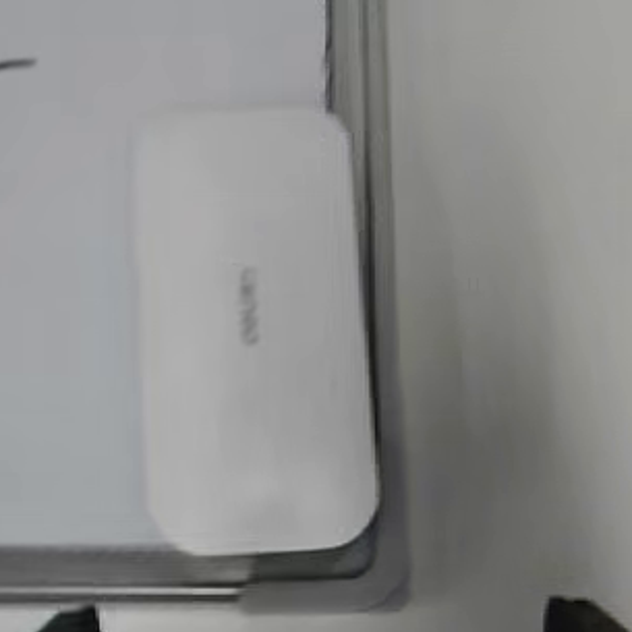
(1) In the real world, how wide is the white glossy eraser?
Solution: ~6.2 centimetres.
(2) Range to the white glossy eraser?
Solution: ~28.1 centimetres.
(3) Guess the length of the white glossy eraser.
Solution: ~13.0 centimetres.
